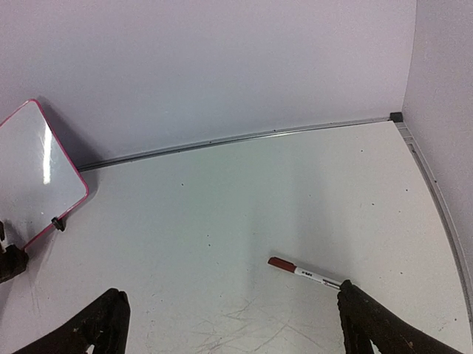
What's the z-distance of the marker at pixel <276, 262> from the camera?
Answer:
35 centimetres
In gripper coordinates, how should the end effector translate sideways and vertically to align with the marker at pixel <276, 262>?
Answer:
right by 6 centimetres and down by 18 centimetres
